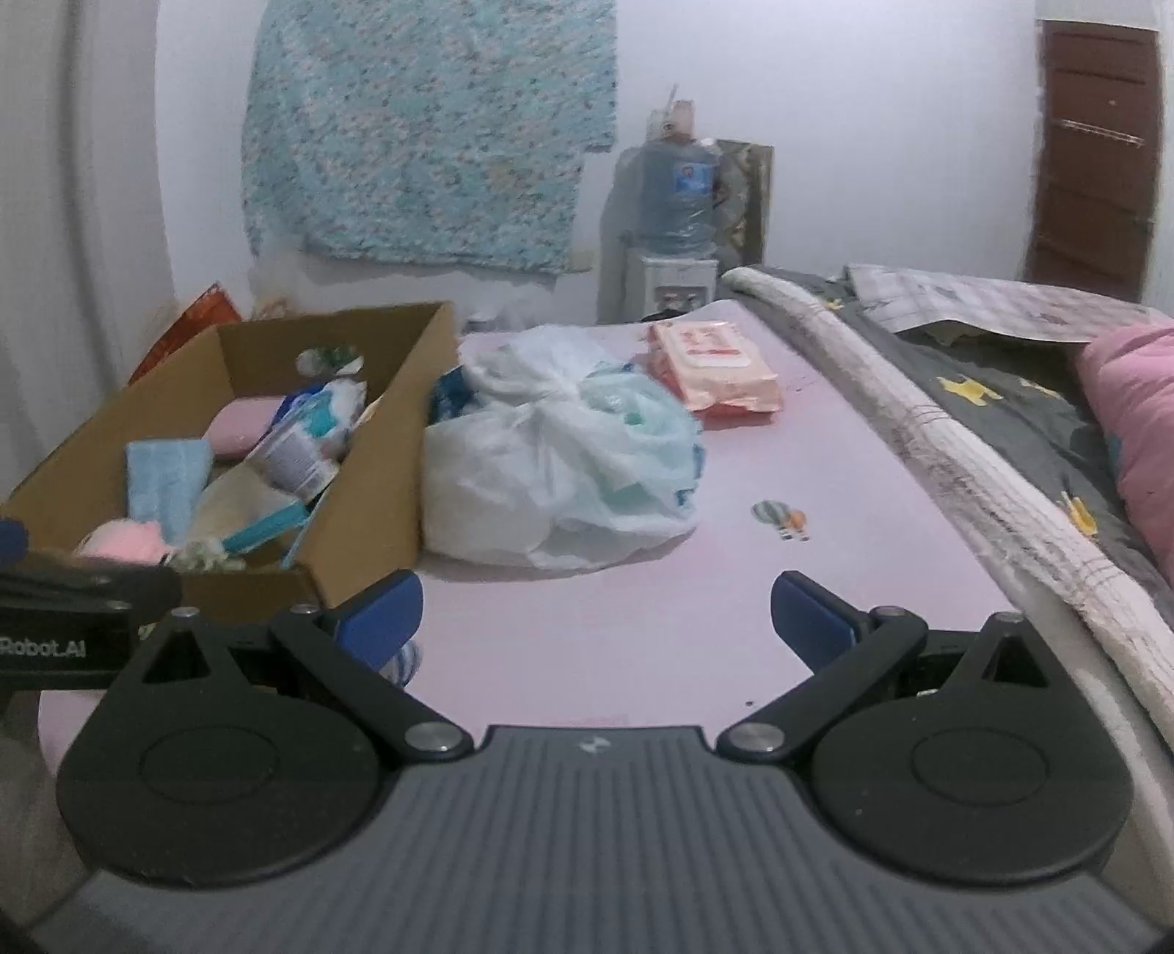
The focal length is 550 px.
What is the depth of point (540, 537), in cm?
36.2
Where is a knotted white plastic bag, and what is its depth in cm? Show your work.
Position in the image: (577, 461)
Endpoints: (424, 435), (701, 463)
Apparent size = √((701 − 424)² + (463 − 435)²) = 278 px
True size ≈ 20.2 cm
Distance from the camera = focal length × true size ÷ apparent size = 550 × 20.2 ÷ 278 = 40.0 cm
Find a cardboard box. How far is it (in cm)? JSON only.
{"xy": [365, 531], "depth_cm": 27.4}
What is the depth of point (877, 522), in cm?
40.6
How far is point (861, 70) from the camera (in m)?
1.60
